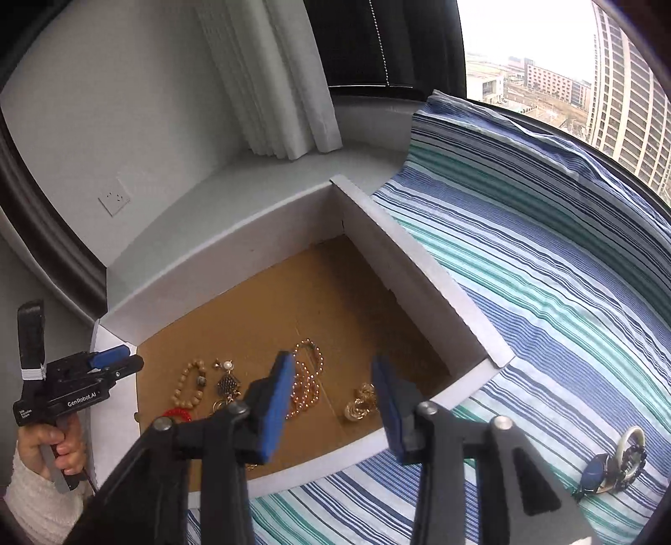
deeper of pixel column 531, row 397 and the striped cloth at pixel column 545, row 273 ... the striped cloth at pixel column 545, row 273
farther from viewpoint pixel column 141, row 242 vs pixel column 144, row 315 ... pixel column 141, row 242
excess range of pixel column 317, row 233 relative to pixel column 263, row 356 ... 76 mm
